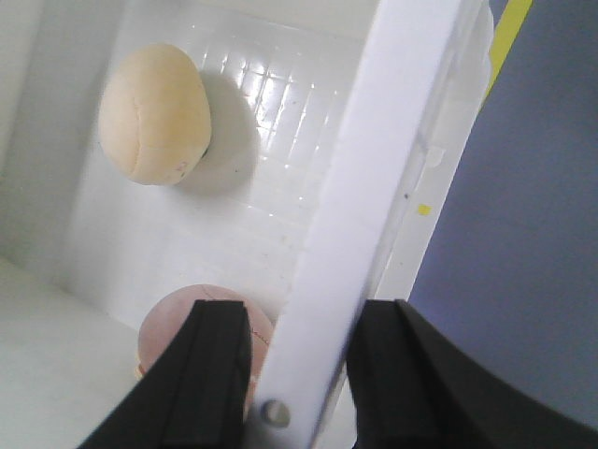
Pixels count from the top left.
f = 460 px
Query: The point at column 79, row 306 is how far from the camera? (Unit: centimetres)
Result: approximately 38.5 cm
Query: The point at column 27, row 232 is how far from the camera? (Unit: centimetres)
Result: approximately 41.9 cm
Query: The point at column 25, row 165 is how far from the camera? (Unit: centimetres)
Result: approximately 41.7 cm
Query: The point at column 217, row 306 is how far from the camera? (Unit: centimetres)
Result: approximately 10.1 cm
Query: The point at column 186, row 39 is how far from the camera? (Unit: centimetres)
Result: approximately 35.6 cm
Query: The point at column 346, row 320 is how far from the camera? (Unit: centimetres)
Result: approximately 8.8 cm
